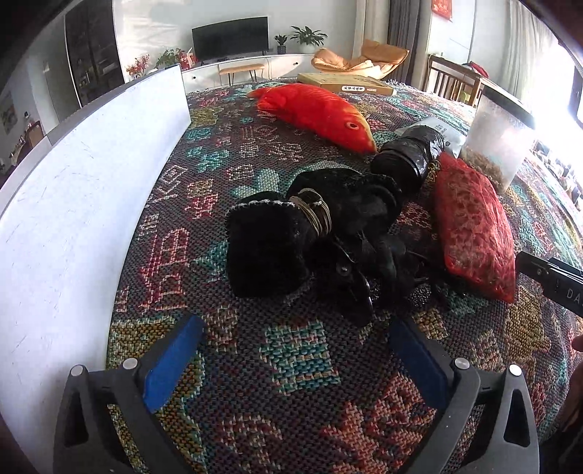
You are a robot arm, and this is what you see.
camera depth of the surface at column 278, row 427 (cm) = 8.1
larger camera distance the fuzzy black pouch near column 270, row 248 or the surface at column 204, row 210 = surface at column 204, row 210
estimated 3D distance, the surface at column 124, row 350 to the fuzzy black pouch near column 270, row 248 (cm) = 11.1
distance from the surface at column 204, row 210 to the surface at column 138, row 269 (cm) = 6.8
spatial distance the surface at column 395, row 108 to the surface at column 278, row 427 (cm) = 45.9
the surface at column 395, row 108 depth estimate (cm) = 32.0
measured depth of the surface at column 124, row 350 (cm) = 9.7
